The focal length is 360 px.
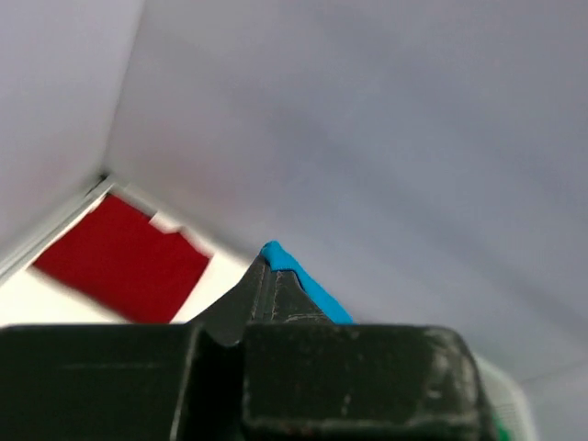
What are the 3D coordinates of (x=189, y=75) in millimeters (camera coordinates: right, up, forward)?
(-173, 264, 640)

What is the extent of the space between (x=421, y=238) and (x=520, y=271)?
0.696 feet

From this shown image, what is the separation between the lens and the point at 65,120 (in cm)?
56.7

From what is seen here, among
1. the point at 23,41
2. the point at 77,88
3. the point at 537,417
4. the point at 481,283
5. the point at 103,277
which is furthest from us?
the point at 537,417

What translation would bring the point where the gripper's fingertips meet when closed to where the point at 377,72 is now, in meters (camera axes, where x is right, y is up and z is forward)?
(0.147, 0.255, 0.413)

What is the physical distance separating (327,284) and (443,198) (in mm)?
348

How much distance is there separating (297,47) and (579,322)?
81.7 centimetres

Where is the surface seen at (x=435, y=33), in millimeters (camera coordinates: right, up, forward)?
(214, 273, 512)

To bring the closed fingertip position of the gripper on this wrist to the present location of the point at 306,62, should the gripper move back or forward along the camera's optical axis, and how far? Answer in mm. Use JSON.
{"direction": "forward", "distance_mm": 430}

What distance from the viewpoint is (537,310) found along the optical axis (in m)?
0.78

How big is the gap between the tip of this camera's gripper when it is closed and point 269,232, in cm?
67.9

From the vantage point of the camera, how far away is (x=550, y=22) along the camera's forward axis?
47.5 centimetres

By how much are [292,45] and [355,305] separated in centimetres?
61.8

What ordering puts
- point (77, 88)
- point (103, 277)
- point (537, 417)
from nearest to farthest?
point (77, 88) → point (103, 277) → point (537, 417)

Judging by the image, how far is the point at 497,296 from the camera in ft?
2.56

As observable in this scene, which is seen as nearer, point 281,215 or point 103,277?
point 103,277

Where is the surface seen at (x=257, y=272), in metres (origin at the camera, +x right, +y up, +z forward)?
(-0.010, -0.016, 0.122)

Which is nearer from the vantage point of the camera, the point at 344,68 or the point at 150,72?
the point at 344,68

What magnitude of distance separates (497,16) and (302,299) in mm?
565

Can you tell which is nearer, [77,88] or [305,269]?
[77,88]

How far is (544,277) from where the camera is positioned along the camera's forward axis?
2.369ft

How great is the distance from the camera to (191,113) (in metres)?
0.69

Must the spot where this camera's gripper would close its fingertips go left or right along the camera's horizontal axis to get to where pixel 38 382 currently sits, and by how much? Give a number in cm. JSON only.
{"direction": "left", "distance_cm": 1.7}

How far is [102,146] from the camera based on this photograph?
749 mm

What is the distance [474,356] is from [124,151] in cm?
98.3

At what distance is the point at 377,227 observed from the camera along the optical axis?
0.75 metres

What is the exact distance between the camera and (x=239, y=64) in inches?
23.90
